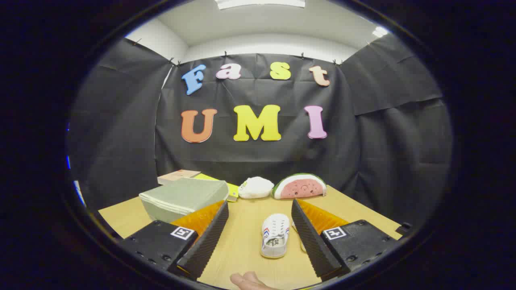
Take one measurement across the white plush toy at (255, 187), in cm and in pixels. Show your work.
Physical size ~ 17.7 cm
Edge pixels: (239, 187), (273, 187)
Size in pixels = 273 - 239 = 34 px
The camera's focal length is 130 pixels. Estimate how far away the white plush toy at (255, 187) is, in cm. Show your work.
Depth = focal length * physical size / size in pixels = 130 * 17.7 / 34 = 67.7 cm
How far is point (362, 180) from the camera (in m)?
0.827
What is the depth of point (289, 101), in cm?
94.0
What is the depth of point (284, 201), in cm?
60.2
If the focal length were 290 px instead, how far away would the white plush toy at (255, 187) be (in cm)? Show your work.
Depth = focal length * physical size / size in pixels = 290 * 17.7 / 34 = 151.0 cm
